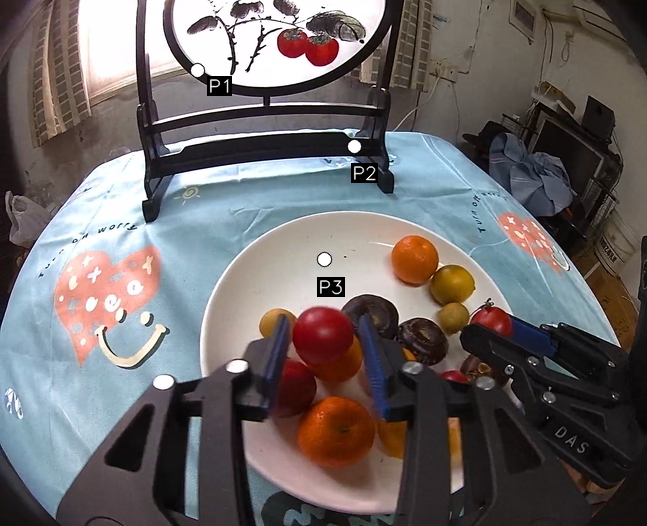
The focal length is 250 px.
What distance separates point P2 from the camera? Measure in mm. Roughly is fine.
362
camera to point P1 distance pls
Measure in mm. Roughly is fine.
230
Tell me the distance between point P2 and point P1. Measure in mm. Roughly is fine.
265
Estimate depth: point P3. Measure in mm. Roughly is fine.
236
